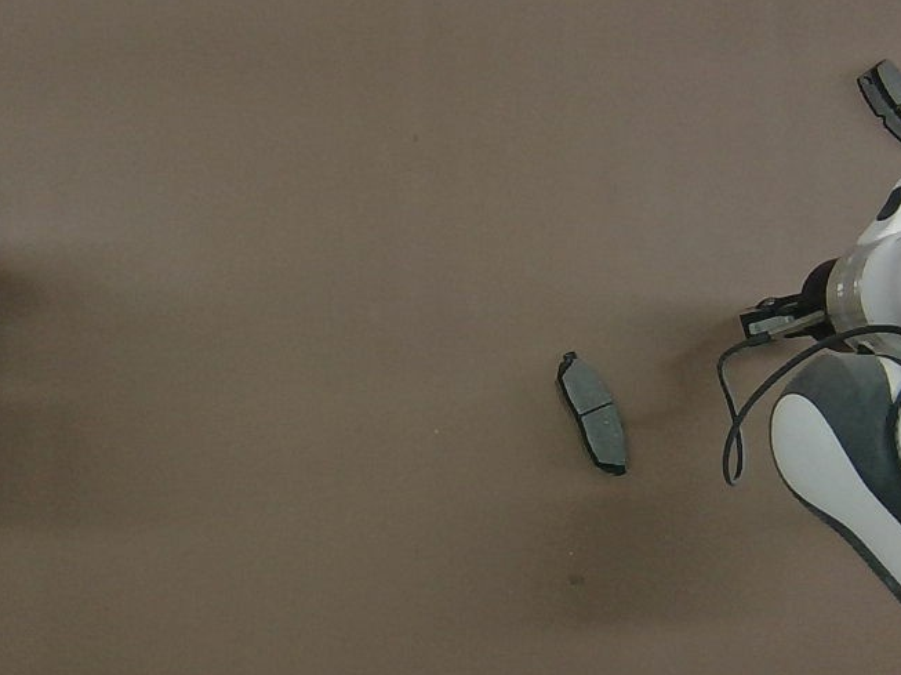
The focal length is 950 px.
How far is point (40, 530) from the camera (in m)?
0.85
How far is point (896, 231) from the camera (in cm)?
62.1
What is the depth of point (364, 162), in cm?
89.8
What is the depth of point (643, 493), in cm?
85.9
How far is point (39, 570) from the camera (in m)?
0.85
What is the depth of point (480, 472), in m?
0.86
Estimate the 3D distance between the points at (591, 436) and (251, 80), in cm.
46.5
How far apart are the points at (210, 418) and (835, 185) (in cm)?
62.6
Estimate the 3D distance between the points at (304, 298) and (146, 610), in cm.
31.3
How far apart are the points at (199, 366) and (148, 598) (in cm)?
21.1
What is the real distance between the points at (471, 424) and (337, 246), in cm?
20.7
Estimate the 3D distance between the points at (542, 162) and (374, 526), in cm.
37.4
